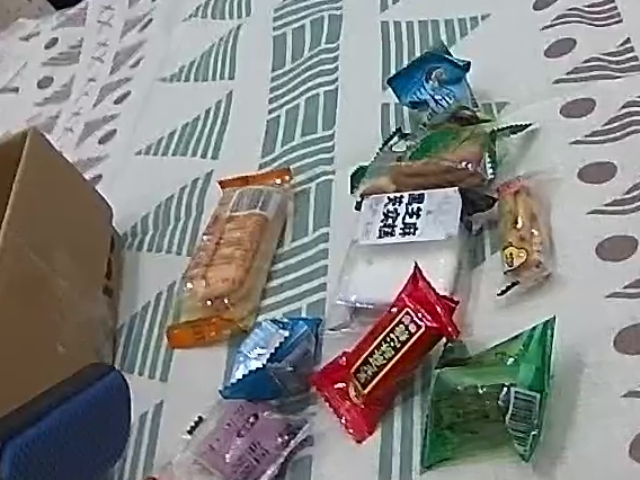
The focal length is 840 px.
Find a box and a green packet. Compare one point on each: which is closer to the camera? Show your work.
Box: at (14, 285), depth ≈ 35.6 cm
Green packet: at (492, 398), depth ≈ 28.5 cm
Comparison: 28.5 < 35.6
Answer: green packet
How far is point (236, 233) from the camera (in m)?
0.420
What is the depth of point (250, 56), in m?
0.585
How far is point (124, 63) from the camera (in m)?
0.672
